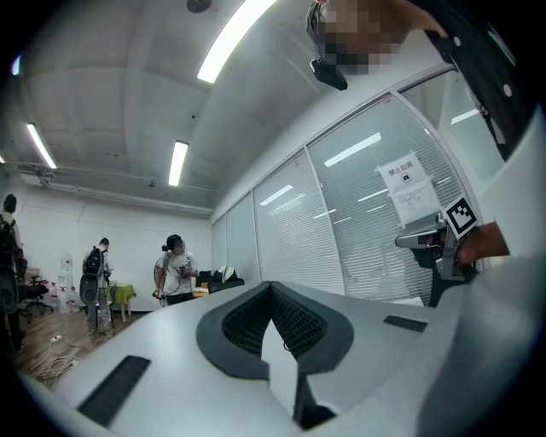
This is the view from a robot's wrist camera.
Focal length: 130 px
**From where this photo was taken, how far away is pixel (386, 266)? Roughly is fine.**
About 0.70 metres.

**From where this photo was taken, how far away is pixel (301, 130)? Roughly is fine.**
About 1.43 metres.

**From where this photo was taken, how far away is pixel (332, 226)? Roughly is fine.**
About 1.06 metres.

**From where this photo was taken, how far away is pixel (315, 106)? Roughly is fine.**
About 1.30 metres.

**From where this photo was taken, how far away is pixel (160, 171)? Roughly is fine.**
About 2.70 metres.

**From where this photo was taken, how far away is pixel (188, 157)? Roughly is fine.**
About 2.61 metres.

